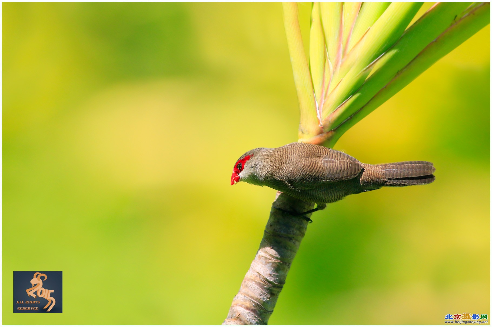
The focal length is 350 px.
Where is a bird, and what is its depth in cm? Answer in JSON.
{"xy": [323, 173], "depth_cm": 18.9}
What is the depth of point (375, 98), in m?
0.179
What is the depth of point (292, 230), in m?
0.177
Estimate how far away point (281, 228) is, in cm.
17.7
